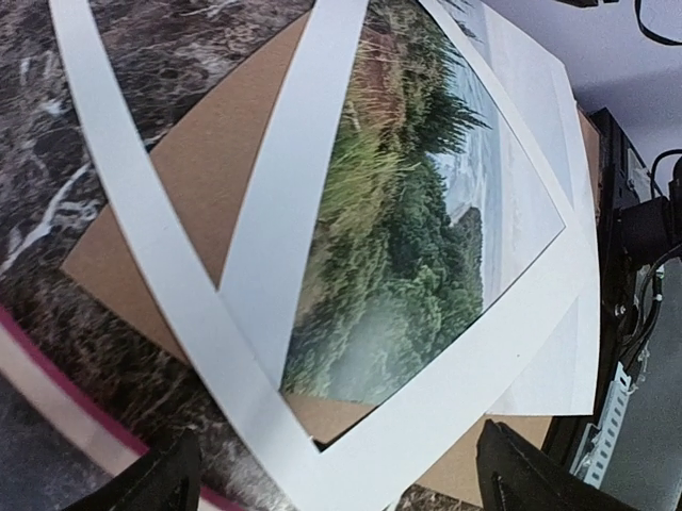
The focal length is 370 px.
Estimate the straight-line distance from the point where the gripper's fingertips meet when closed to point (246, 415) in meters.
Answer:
0.072

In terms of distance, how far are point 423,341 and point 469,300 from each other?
0.135ft

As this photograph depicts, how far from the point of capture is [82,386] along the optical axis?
129 millimetres

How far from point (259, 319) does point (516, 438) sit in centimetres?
11.7

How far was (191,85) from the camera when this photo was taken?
178 mm

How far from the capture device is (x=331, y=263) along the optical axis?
0.179m

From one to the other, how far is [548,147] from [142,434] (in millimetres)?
357

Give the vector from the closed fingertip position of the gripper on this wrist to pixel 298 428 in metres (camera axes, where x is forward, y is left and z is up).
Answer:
(0.064, 0.018, -0.026)

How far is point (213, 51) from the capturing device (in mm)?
187

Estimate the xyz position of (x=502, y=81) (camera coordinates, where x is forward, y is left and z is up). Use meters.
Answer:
(0.274, -0.151, 0.155)

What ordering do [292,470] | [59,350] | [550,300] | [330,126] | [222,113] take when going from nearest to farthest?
[59,350]
[292,470]
[222,113]
[330,126]
[550,300]

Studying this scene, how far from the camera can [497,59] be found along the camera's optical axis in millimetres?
281

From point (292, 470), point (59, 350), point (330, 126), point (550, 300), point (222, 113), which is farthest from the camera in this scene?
point (550, 300)

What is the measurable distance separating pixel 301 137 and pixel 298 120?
11 millimetres

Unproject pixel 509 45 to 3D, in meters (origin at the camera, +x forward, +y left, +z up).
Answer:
(0.301, -0.182, 0.217)

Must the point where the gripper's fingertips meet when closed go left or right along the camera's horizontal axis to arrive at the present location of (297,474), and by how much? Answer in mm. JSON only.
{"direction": "left", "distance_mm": 19}

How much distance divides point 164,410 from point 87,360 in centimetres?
4.1

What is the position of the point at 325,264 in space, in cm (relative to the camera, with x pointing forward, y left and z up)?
(17.8, 0.3, -0.4)

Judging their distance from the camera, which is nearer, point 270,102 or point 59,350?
point 59,350

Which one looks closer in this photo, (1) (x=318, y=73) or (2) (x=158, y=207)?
(2) (x=158, y=207)

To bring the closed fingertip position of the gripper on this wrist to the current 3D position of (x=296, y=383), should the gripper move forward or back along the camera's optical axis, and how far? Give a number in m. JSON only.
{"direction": "forward", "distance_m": 0.068}

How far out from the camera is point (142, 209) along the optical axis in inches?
6.02

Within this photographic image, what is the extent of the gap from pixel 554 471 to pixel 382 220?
0.495 ft

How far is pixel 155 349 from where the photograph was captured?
0.146 m

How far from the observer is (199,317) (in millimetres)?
152

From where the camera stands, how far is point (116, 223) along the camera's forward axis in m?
0.148

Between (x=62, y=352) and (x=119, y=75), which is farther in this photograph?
(x=119, y=75)
